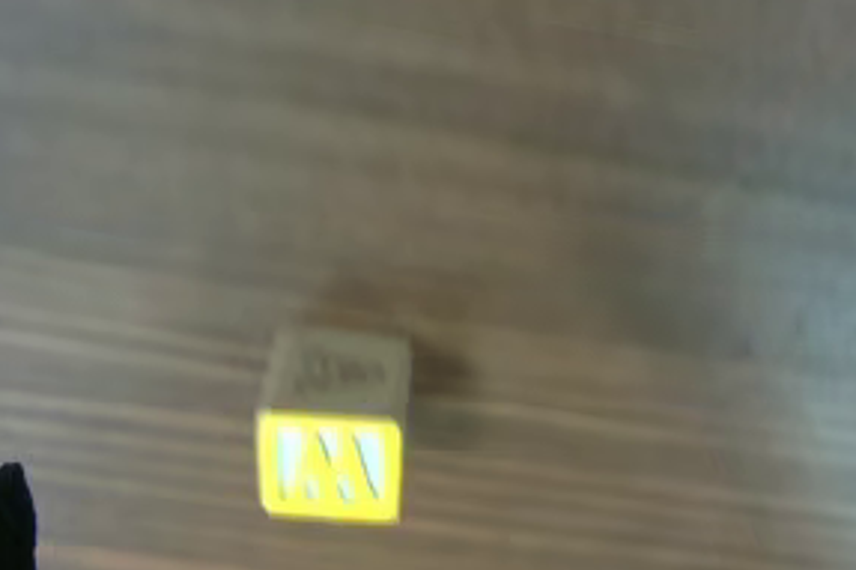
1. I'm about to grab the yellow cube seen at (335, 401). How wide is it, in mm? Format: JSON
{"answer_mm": 29}
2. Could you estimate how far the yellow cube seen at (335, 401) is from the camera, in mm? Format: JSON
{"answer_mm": 203}
